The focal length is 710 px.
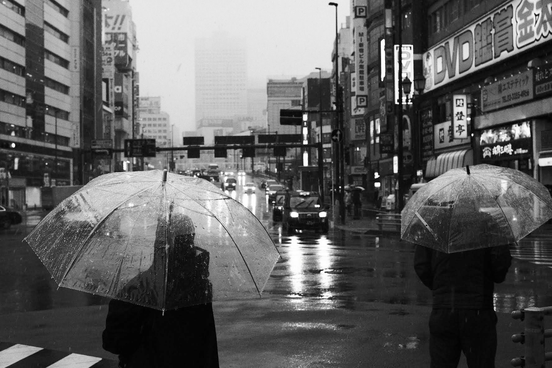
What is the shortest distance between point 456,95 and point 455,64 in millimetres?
4199

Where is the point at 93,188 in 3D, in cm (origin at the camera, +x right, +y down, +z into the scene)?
(-119, 3, 464)

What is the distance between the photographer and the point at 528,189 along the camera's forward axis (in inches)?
253

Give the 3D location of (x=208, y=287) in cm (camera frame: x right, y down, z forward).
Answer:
(-41, 62, 430)

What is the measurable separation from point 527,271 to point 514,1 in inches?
902

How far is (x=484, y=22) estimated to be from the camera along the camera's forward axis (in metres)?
40.6

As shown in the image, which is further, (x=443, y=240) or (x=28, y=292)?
(x=28, y=292)

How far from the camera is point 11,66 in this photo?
7819 centimetres

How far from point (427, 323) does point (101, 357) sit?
4836 millimetres

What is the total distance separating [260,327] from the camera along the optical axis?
10594mm

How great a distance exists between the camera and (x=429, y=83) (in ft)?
166

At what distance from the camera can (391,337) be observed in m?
9.78

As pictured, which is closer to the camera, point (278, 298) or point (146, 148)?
point (278, 298)

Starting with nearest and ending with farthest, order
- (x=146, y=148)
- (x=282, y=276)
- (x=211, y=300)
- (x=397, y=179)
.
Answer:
1. (x=211, y=300)
2. (x=282, y=276)
3. (x=397, y=179)
4. (x=146, y=148)

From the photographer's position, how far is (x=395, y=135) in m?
61.1

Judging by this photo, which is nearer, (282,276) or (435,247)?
(435,247)

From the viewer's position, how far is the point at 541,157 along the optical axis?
34719 mm

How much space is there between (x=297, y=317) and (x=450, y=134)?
117ft

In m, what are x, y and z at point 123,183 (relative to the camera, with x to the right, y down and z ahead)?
(-0.99, 0.00, 4.61)

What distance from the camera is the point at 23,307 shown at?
12.8m

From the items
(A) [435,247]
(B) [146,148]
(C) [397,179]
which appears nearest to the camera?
(A) [435,247]

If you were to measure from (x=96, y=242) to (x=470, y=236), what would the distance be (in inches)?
114

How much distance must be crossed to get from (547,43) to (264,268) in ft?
105
